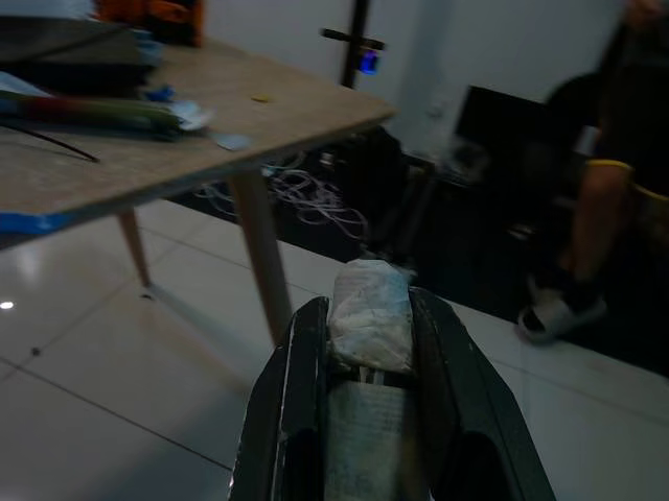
The crumpled white trash wad at pixel (368, 313) and pixel (170, 469): distance, in cm? Number only. -> 92
Compute the depth difference, pixel (168, 461) minus the crumpled white trash wad at pixel (368, 313). Measure in cm. Number only. -> 75
I'm trying to figure out if pixel (608, 184) or pixel (336, 387) is closer to the camera. Which? -> pixel (336, 387)
Am I right that pixel (170, 469) is closer to the camera than pixel (348, 456), or not? Reply YES or NO. -> NO
Is pixel (201, 143) more than 60 cm from where the picture was taken? Reply YES or NO. -> NO
Please determine how far apart pixel (336, 387) and pixel (118, 168) are. Measure in cm. Number only. -> 31
What's the range from the camera to pixel (118, 168), in cm? Number only. -> 33
